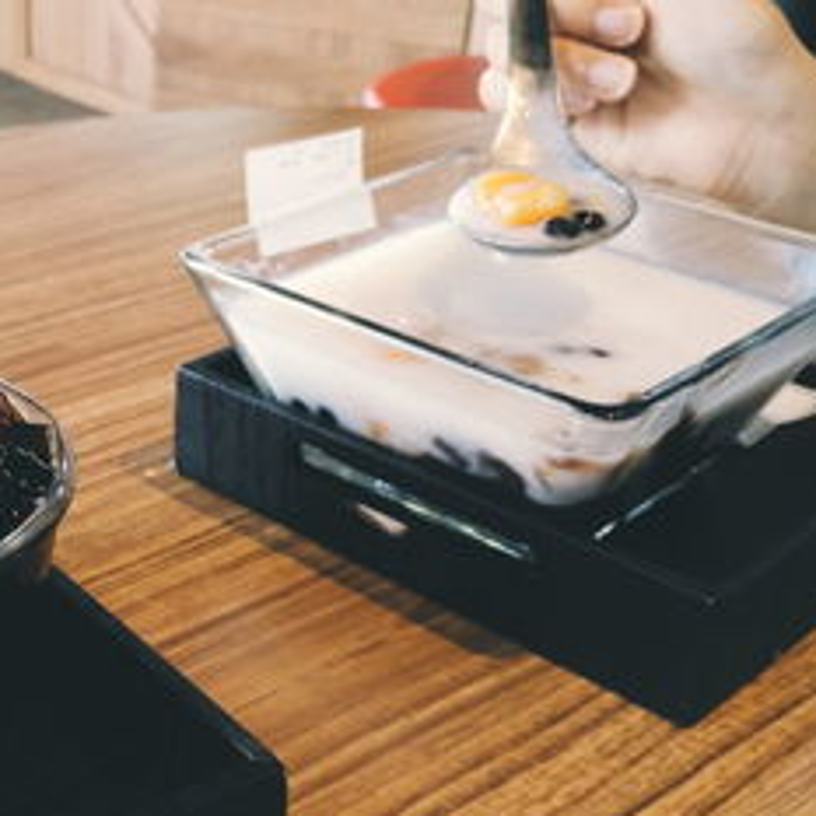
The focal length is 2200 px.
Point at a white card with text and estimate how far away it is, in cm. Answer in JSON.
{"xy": [306, 190], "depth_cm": 71.4}
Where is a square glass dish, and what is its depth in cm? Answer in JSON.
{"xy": [534, 334], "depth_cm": 67.3}
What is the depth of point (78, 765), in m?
0.574
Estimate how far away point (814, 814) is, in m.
0.566
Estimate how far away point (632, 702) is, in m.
0.608
